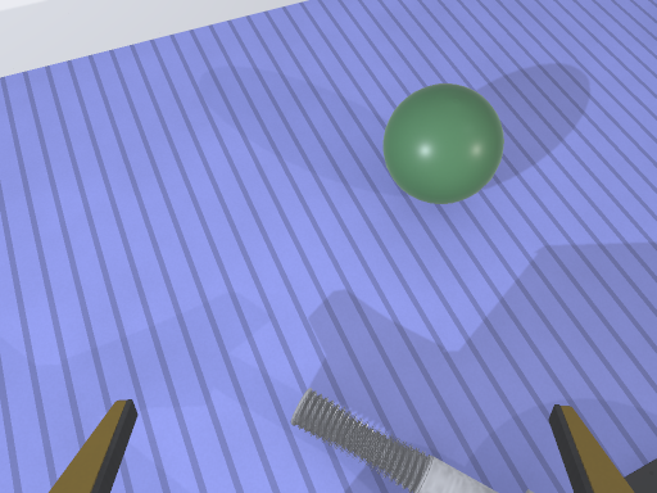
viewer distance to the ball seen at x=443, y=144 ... 175 mm.
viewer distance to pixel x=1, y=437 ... 159 mm.
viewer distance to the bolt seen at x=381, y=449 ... 147 mm.
